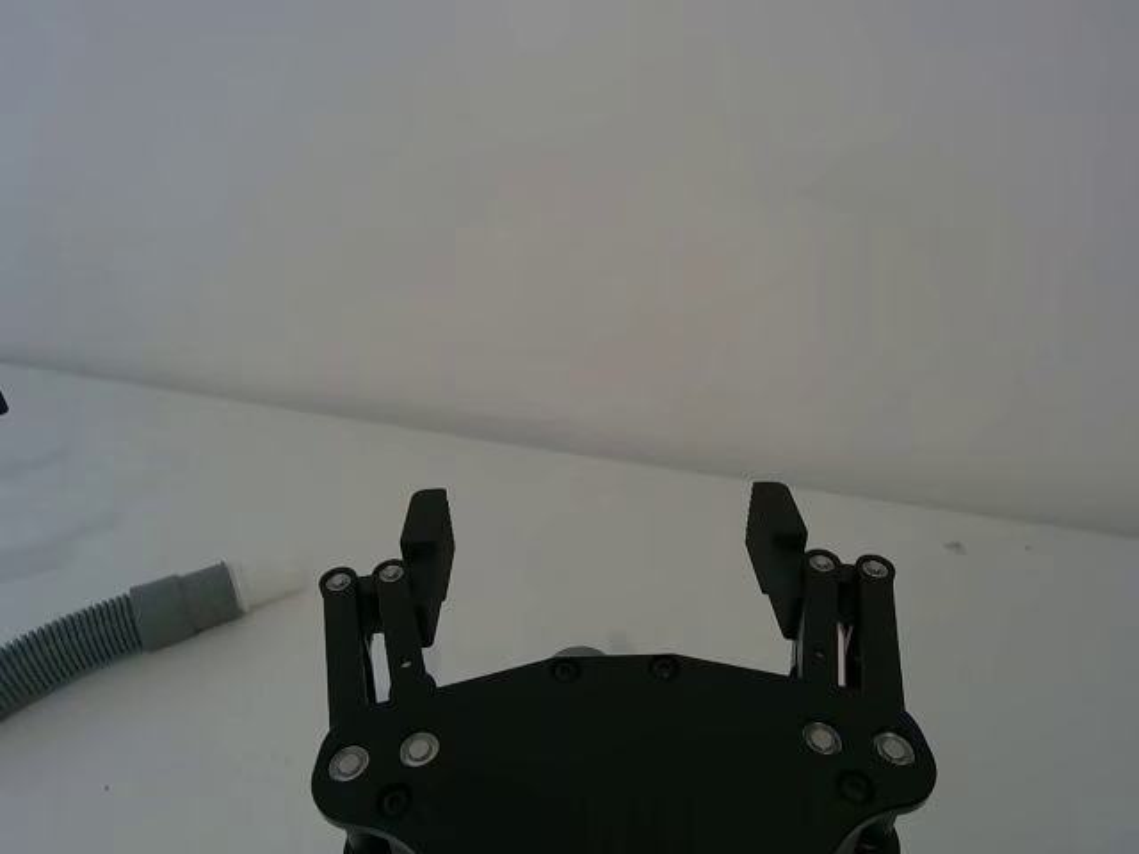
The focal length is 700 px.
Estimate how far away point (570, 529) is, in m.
0.38
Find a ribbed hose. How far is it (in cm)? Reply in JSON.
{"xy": [107, 627], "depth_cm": 27.9}
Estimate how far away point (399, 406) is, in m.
0.49
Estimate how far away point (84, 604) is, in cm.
32.2
